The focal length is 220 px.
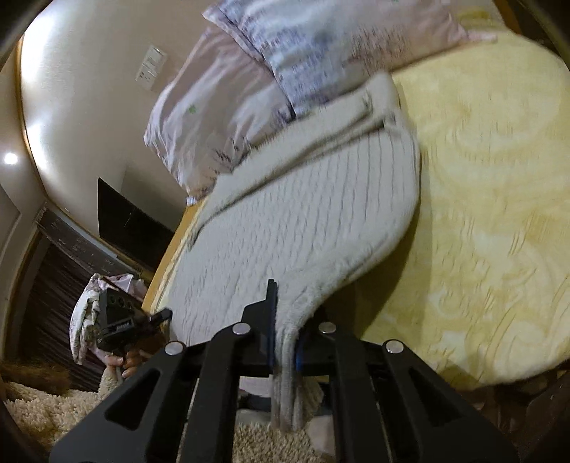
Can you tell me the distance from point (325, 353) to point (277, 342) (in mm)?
19

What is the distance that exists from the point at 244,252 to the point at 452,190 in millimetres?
230

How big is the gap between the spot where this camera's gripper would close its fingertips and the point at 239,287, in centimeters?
11.5

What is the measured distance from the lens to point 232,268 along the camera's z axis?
0.877 feet

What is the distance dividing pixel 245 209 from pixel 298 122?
22.1cm

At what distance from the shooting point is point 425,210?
0.133 m

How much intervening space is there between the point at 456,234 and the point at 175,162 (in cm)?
72.2

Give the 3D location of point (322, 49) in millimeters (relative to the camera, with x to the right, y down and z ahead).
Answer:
(67, -324, 282)

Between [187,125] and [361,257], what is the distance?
0.556 metres

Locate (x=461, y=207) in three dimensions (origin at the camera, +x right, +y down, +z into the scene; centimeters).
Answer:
(11.7, -1.6, 10.9)

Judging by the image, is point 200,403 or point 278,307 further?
point 278,307

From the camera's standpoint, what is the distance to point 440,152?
0.466 feet

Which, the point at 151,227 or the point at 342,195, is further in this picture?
the point at 151,227

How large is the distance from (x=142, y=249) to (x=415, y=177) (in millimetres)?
1743

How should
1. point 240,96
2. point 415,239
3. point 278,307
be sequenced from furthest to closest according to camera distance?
point 240,96, point 415,239, point 278,307

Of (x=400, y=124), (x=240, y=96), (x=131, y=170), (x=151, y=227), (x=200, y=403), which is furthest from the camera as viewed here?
(x=151, y=227)

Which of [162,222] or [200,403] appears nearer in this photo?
[200,403]

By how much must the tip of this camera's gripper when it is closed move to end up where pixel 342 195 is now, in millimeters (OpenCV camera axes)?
(53, -71, 69)

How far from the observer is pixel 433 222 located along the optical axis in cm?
12.3

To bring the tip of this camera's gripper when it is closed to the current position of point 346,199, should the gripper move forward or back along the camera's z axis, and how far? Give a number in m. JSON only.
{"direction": "forward", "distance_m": 0.060}

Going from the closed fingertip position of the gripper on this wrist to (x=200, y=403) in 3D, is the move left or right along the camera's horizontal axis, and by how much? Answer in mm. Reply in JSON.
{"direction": "left", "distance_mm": 24}

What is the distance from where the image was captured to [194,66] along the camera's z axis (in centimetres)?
38.2

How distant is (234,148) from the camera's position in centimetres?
53.6

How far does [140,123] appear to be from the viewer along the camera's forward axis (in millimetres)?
681

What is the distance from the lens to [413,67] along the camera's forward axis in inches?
9.57

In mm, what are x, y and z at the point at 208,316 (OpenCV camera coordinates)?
(-92, 103, 243)

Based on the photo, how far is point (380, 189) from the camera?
0.541 feet
